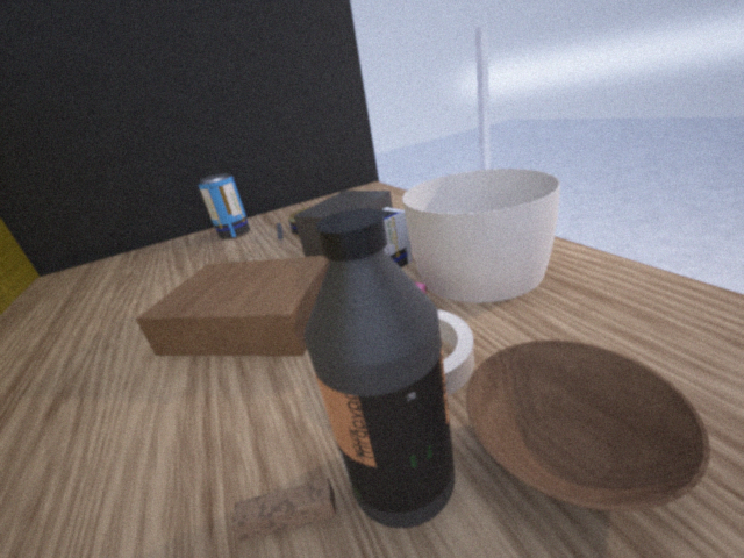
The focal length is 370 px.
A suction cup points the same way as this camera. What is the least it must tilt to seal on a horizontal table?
63°
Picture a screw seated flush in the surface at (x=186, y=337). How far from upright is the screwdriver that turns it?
90°
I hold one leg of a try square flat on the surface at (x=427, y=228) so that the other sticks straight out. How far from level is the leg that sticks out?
1°
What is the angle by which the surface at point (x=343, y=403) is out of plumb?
0°
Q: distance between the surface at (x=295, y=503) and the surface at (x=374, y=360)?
12.5 centimetres
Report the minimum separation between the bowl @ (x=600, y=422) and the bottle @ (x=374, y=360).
1.2 centimetres
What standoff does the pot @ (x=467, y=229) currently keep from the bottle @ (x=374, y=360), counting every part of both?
16.6 centimetres
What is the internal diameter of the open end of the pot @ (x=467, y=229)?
16.5 centimetres
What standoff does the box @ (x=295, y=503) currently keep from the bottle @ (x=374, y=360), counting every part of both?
1.1 centimetres
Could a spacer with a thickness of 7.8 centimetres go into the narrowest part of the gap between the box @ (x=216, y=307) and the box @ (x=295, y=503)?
yes
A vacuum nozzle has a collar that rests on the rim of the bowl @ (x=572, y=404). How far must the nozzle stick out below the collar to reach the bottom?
3.7 centimetres
